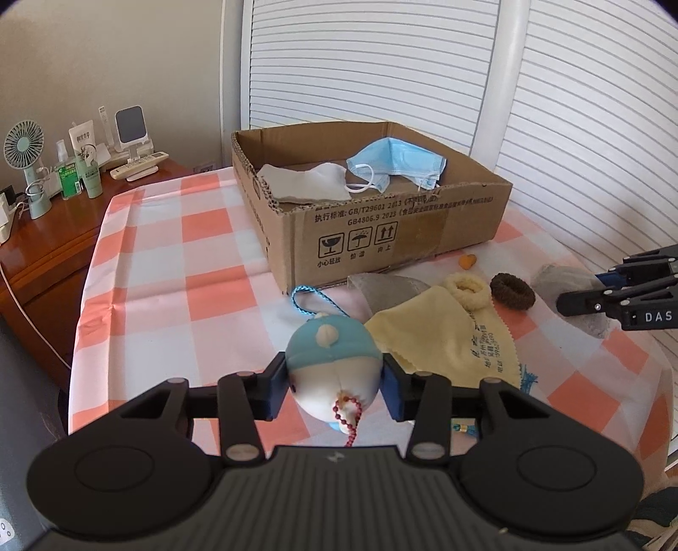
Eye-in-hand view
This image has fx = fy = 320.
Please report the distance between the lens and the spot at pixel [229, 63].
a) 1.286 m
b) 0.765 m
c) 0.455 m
b

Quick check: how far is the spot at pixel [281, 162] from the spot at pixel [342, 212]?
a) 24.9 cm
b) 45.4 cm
a

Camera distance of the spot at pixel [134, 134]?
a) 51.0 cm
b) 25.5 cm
a

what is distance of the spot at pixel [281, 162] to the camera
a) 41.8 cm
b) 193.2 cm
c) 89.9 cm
a

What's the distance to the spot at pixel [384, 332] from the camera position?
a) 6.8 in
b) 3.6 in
a

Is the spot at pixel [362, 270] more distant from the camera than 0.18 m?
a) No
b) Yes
b

